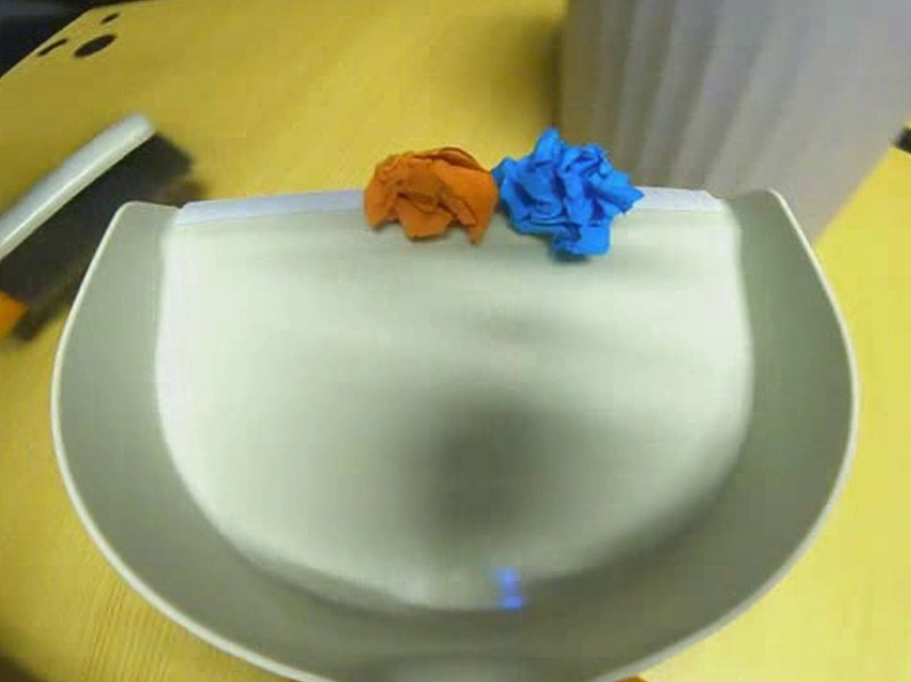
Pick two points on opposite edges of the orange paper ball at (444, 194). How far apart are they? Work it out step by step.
Physical span ≈ 4.0 cm
Endpoints: (363, 192), (497, 196)
Span in pixels = √((497 − 363)² + (196 − 192)²) = 134 px
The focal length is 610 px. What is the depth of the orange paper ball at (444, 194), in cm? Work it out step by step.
Depth = focal length × physical span / span in pixels = 610 × 4.0 / 134 = 18.2 cm
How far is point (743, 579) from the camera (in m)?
0.118
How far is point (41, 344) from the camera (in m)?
0.259
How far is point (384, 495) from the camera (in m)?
0.162
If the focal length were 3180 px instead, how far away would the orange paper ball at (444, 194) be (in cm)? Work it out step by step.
Depth = focal length × physical span / span in pixels = 3180 × 4.0 / 134 = 94.9 cm
